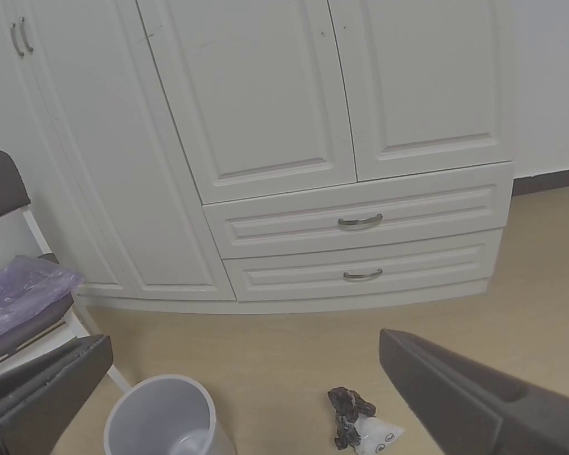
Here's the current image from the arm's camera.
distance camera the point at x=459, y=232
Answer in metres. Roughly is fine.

The depth is 0.72 m.

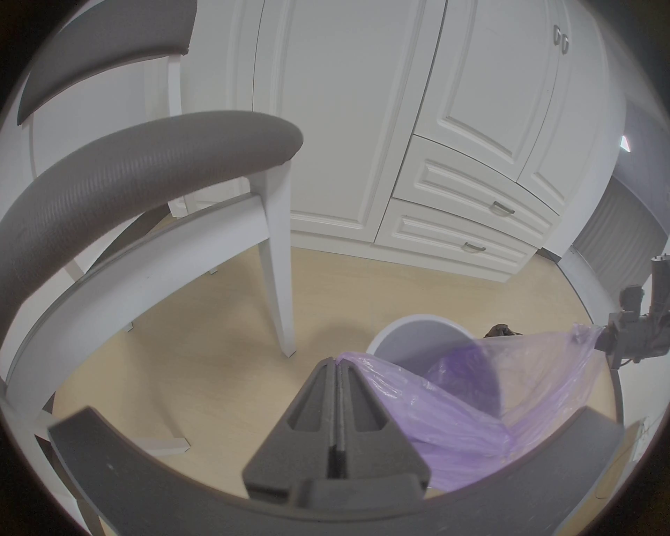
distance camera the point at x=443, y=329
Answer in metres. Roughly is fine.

The depth is 0.26 m.

